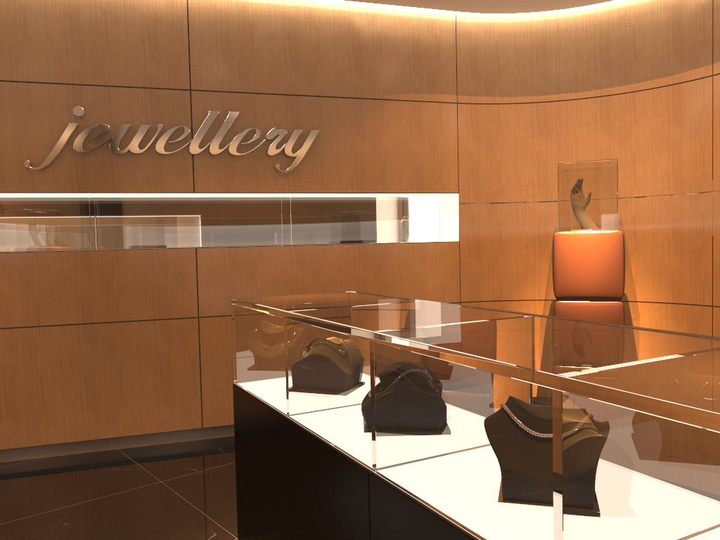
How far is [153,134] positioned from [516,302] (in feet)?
10.5

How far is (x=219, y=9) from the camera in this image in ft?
15.1

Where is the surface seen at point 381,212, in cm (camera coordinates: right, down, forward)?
(17, -46, 502)

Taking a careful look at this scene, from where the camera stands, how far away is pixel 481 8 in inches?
197

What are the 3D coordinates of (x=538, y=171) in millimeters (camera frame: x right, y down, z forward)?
(1503, -833, 5257)

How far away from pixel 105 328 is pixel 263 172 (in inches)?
63.1

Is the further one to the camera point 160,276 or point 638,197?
point 638,197

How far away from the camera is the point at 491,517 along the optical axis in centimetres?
123

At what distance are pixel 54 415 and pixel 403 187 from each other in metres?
3.09

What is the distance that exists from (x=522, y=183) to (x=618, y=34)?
53.8 inches

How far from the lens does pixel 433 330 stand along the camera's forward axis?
5.34 feet

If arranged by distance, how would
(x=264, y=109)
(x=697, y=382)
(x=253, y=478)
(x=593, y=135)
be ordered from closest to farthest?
(x=697, y=382)
(x=253, y=478)
(x=264, y=109)
(x=593, y=135)

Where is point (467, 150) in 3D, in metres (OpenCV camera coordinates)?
(0.90, -1.00, 5.23)

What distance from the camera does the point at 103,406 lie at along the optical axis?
4440mm

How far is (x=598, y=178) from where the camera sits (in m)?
4.38

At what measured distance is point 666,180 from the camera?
4796mm

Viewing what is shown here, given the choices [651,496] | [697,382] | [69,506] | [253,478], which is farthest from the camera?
[69,506]

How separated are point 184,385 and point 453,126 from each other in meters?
2.97

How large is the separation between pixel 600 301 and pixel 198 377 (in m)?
2.96

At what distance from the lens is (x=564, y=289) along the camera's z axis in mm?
4456

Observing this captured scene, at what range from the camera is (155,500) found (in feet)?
11.8

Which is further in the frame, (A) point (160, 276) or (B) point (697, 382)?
(A) point (160, 276)

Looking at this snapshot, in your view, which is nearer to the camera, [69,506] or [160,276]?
[69,506]
